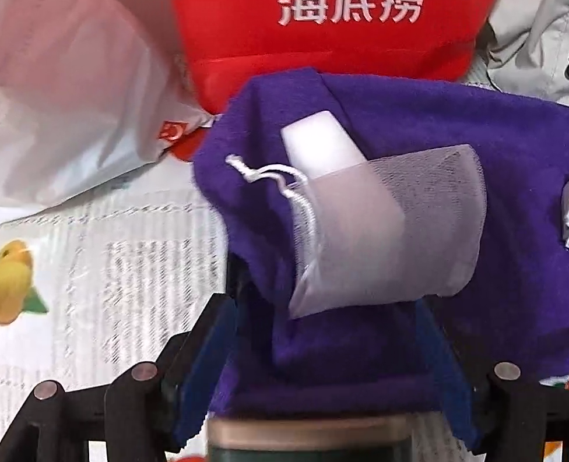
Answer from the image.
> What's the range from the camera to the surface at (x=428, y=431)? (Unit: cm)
Along the camera's viewing axis, the surface at (x=428, y=431) is 16.4 centimetres out.
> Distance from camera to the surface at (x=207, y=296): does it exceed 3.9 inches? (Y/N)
Y.
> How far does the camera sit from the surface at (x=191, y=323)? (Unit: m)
Seen from the camera, the surface at (x=191, y=323) lies at a depth of 0.197 metres.
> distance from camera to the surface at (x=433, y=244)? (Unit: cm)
The camera is separated from the surface at (x=433, y=244) by 17.0 centimetres.
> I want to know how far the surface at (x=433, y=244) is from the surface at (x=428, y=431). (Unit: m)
The estimated distance from the surface at (x=428, y=431) to the surface at (x=433, y=244) is 0.105 metres.
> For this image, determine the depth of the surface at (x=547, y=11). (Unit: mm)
From the viewpoint of this photo, the surface at (x=547, y=11) is 184 millimetres away.
